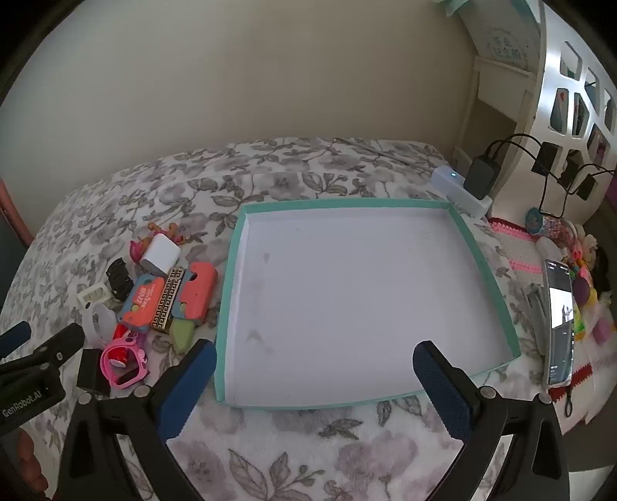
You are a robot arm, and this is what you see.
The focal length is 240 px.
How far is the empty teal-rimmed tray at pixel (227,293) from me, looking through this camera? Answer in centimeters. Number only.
21.4
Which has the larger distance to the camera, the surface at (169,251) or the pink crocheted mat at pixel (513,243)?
pink crocheted mat at pixel (513,243)
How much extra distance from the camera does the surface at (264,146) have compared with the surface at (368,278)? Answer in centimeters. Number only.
19.5
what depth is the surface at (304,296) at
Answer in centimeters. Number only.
23.6
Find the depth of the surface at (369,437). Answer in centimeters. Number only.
15.7
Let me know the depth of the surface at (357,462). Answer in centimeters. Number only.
14.4
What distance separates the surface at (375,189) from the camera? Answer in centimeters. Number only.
33.9
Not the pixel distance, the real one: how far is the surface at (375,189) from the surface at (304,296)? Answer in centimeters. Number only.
21.0
